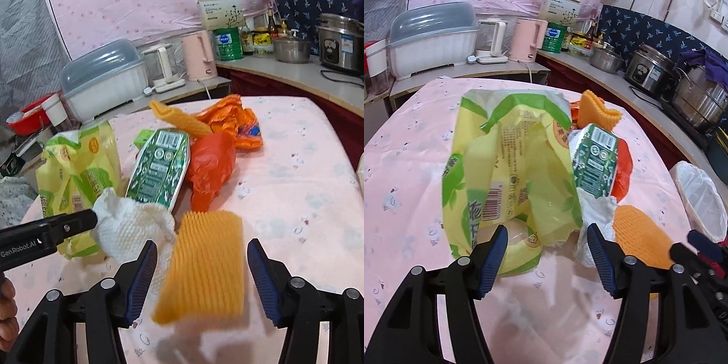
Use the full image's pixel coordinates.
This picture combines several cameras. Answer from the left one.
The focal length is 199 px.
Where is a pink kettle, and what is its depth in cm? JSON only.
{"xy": [199, 55], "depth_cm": 72.8}
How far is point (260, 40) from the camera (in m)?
0.83
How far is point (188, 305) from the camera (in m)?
0.13
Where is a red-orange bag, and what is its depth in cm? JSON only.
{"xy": [210, 166], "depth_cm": 21.9}
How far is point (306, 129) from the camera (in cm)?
32.4
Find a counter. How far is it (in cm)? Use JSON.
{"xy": [329, 76], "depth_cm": 48.2}
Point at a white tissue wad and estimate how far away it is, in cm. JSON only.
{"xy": [134, 230], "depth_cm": 16.8}
